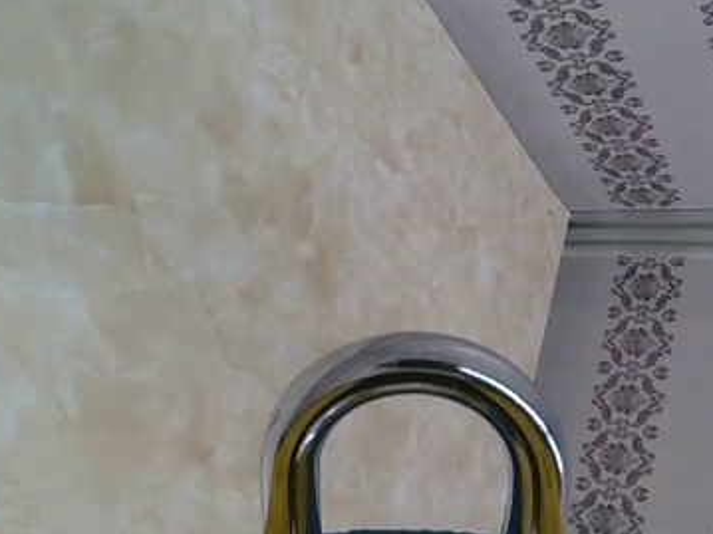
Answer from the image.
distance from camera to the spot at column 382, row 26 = 517 millimetres
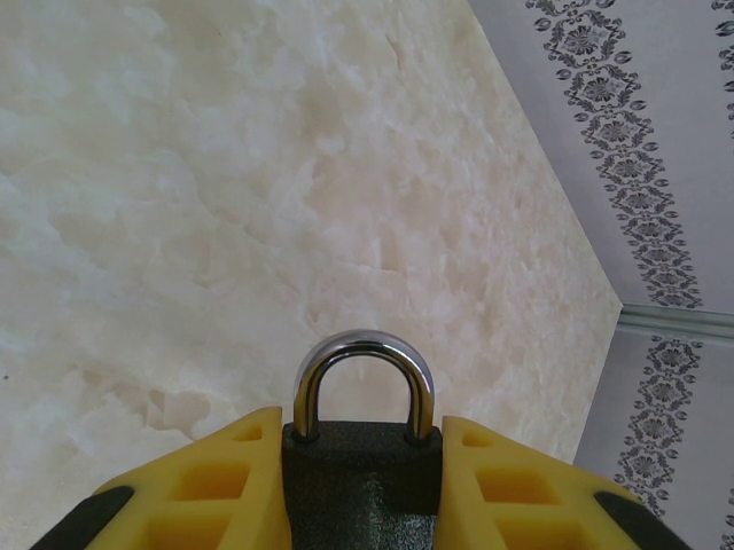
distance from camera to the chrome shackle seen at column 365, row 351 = 85 millimetres
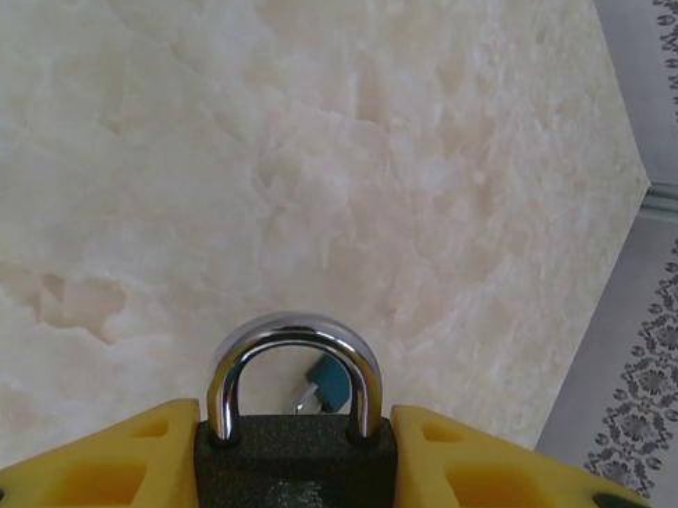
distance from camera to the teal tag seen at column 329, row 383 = 346 millimetres
